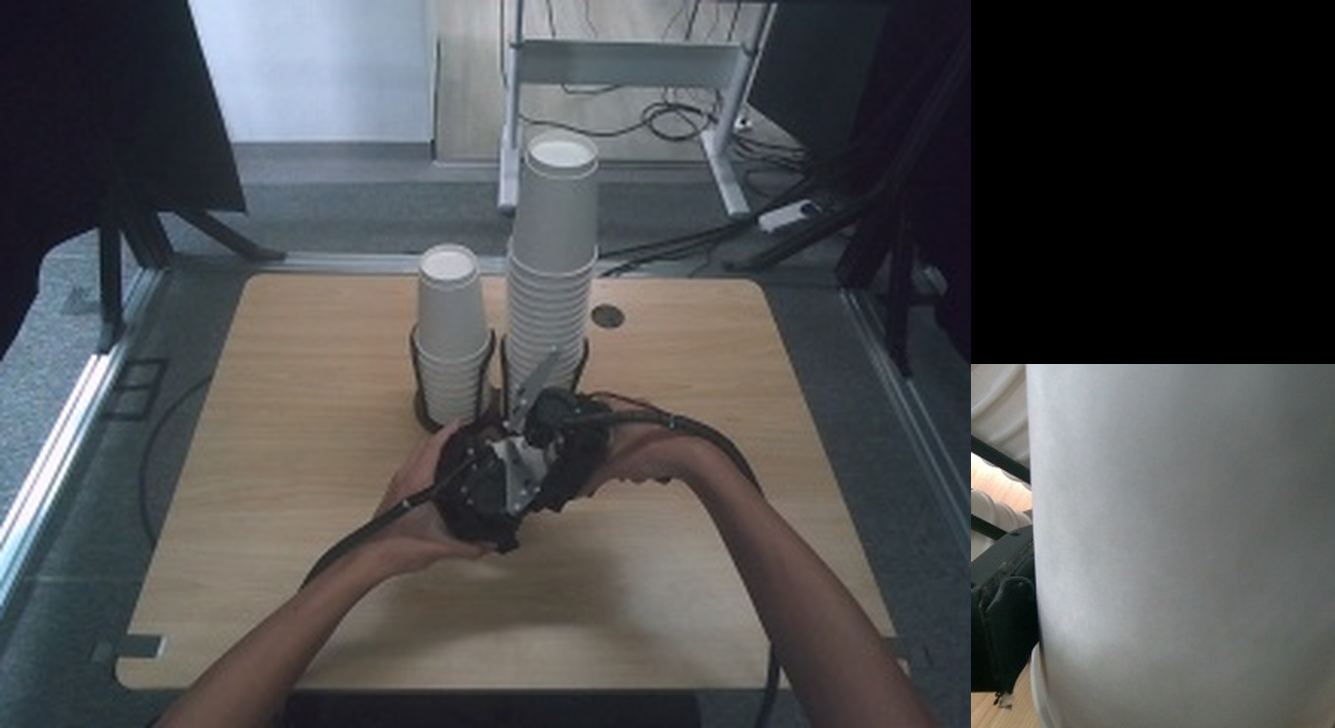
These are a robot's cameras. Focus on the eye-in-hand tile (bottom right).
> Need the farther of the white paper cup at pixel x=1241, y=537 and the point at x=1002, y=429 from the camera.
the point at x=1002, y=429
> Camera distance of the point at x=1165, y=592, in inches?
1.8 in
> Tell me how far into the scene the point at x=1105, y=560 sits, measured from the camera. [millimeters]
48 mm
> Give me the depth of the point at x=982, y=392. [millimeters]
130 mm
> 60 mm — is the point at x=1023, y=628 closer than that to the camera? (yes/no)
no
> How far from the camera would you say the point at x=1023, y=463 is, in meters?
0.162 m
